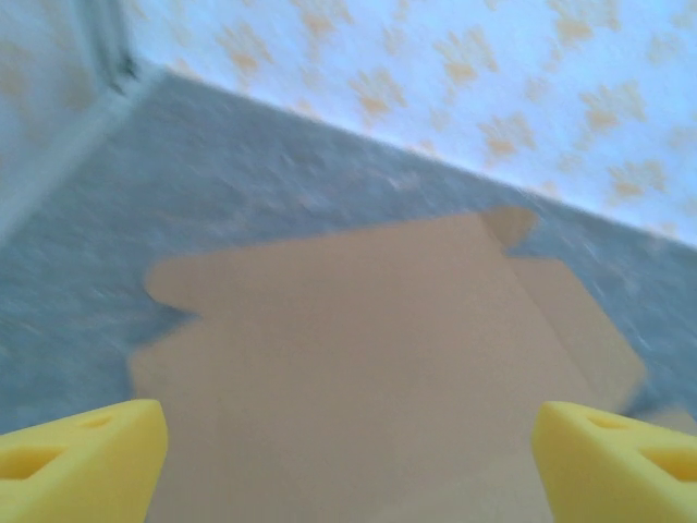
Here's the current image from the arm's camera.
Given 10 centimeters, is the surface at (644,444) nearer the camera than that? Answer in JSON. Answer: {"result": true}
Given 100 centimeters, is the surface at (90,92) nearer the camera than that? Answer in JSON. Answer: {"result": true}
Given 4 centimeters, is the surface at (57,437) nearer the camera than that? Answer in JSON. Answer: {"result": false}
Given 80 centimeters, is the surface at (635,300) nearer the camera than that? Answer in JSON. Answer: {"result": true}
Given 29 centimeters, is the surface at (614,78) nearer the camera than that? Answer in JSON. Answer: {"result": false}
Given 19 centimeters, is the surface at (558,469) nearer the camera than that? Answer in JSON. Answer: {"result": true}
